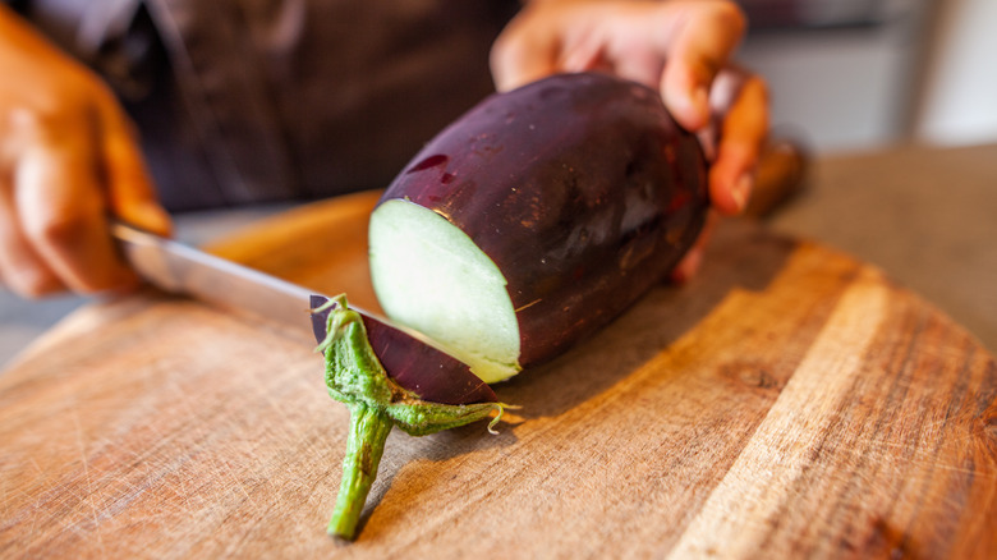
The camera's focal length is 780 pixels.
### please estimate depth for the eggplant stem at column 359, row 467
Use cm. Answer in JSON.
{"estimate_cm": 22.8}

